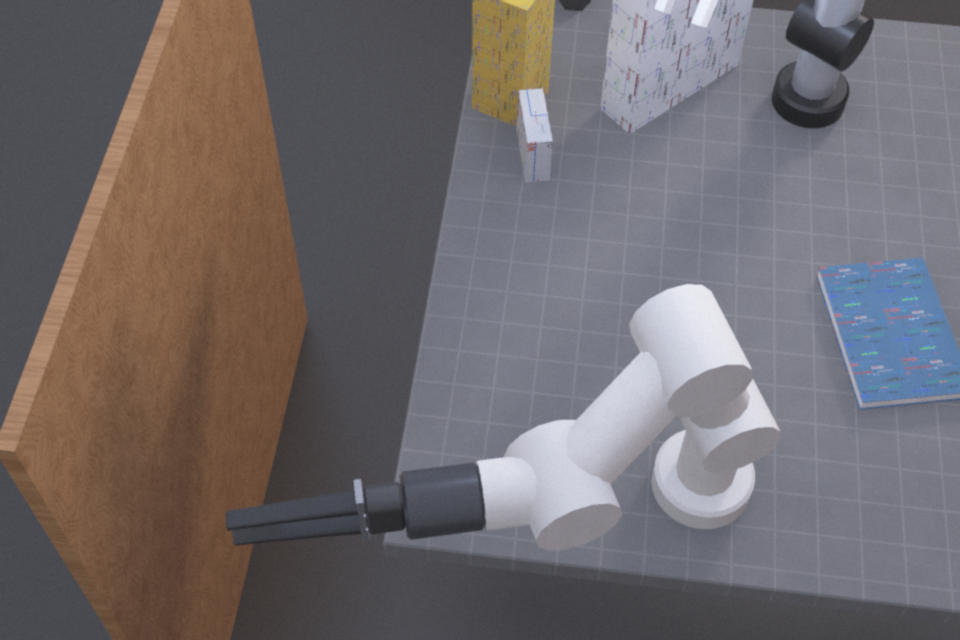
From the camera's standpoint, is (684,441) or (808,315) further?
(808,315)

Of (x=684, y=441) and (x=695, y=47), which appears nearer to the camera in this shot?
(x=684, y=441)

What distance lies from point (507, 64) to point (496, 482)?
0.631 metres

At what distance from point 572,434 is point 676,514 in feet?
0.847

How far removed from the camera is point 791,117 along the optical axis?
5.301ft

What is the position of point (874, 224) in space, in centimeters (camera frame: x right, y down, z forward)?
(46.4, -11.2, 153.9)

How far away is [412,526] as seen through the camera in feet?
3.557

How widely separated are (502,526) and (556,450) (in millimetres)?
79

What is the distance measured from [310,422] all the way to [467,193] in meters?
0.950

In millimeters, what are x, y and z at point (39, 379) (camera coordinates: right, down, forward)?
(-424, 57, 1259)

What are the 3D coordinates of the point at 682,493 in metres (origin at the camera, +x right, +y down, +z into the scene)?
(0.201, 0.172, 1.301)

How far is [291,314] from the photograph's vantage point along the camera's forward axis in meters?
2.375

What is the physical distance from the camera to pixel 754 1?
3037 millimetres

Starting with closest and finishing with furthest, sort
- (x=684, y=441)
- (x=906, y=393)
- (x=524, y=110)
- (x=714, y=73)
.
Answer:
(x=684, y=441), (x=906, y=393), (x=524, y=110), (x=714, y=73)

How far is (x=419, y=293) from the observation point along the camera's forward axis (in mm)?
2564

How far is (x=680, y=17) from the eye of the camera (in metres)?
1.506

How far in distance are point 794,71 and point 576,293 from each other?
411 mm

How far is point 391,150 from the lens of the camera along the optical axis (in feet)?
9.095

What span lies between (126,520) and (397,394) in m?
0.917

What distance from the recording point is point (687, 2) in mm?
1494

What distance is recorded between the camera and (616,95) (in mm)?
1593

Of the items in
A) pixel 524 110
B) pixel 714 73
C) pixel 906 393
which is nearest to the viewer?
pixel 906 393

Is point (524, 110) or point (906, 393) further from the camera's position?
point (524, 110)
